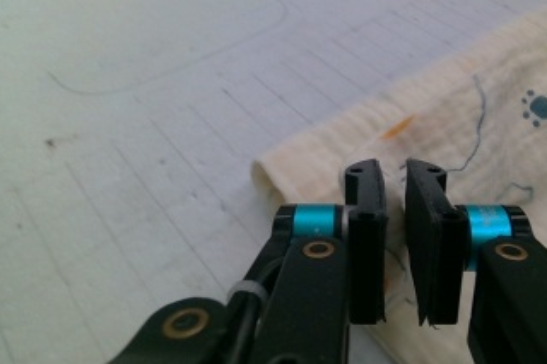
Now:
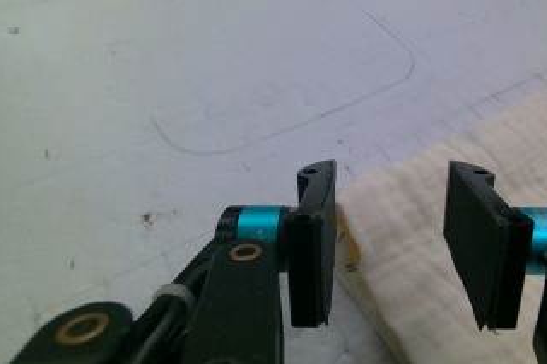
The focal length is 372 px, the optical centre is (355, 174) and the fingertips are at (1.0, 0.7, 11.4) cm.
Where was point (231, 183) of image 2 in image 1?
[125, 112]
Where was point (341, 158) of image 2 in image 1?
[221, 84]
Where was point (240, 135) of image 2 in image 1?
[131, 78]
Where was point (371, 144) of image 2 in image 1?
[247, 73]
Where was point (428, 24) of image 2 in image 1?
out of view
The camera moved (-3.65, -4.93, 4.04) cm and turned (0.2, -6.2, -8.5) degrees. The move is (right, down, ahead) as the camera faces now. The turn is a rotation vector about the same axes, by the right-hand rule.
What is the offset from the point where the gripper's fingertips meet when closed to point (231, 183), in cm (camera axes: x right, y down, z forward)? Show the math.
Match in image 1: (125, 112)
Lens distortion: small
Without the rotation = (125, 112) rotated by (-0.2, 6.2, 8.5) degrees = (188, 88)
Parallax in y = 88 - 183 = -95 px
Pixels from centre = 88 - 174 = -86 px
Depth = (focal length · move down - pixels from centre · move ahead) / parallax = (372 · (-4.93) - (-86) · 4.04) / (-95) = (-1833.96 - (-347.44)) / (-95) = -1486.52 / (-95) = 15.6 cm
Right of the camera = (x - centre x) · depth / focal length = (231 - 355) · 15.6 / 372 = -5.2 cm
Down from the camera = (y - centre y) · depth / focal length = (183 - 174) · 15.6 / 372 = 0.4 cm
Offset = (right, down, depth) - fingertips = (-5.2, 0.4, 15.6) - (1.0, 0.7, 11.4) = (-6.2, -0.3, 4.2) cm
Between the fingers? no
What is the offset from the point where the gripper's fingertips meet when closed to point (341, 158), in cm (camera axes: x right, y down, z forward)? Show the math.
Match in image 1: (221, 84)
Lens distortion: small
Without the rotation = (221, 84) rotated by (-0.2, 6.2, 8.5) degrees = (279, 73)
Parallax in y = 73 - 158 = -85 px
Pixels from centre = 73 - 174 = -101 px
Depth = (focal length · move down - pixels from centre · move ahead) / parallax = (372 · (-4.93) - (-101) · 4.04) / (-85) = (-1833.96 - (-408.04)) / (-85) = -1425.92 / (-85) = 16.8 cm
Right of the camera = (x - centre x) · depth / focal length = (341 - 355) · 16.8 / 372 = -0.6 cm
Down from the camera = (y - centre y) · depth / focal length = (158 - 174) · 16.8 / 372 = -0.7 cm
Offset = (right, down, depth) - fingertips = (-0.6, -0.7, 16.8) - (1.0, 0.7, 11.4) = (-1.6, -1.4, 5.4) cm
Between the fingers? no
